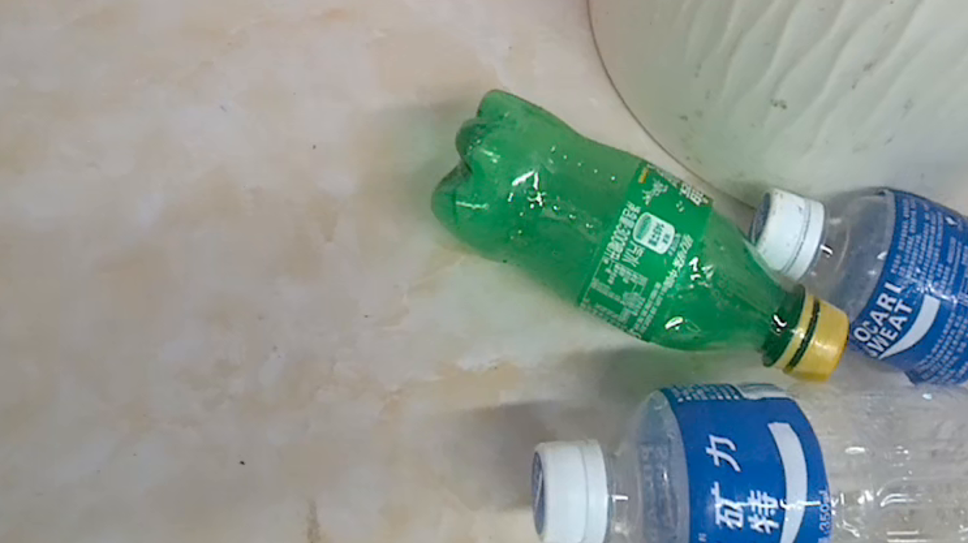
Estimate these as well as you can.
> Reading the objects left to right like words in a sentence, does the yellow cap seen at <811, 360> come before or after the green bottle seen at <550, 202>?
after
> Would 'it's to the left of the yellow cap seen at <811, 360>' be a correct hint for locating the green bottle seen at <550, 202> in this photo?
yes
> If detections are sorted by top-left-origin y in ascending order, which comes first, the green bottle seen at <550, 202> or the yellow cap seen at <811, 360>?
the green bottle
